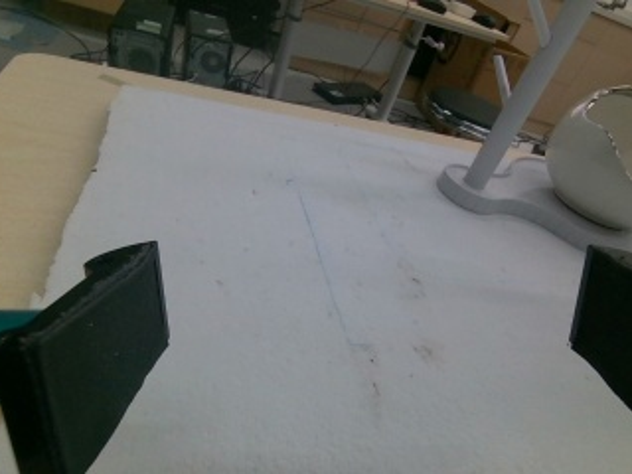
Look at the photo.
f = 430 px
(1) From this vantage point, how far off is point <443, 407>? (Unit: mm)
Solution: About 201 mm.
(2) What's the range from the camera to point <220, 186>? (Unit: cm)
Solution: Looks like 28.8 cm.
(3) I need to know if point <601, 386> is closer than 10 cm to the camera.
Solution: No.
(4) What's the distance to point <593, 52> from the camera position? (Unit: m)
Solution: I'd estimate 2.725 m.
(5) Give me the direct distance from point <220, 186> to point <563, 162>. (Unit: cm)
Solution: My estimate is 30.7 cm.
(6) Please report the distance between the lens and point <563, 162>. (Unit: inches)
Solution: I'd estimate 15.1 in.
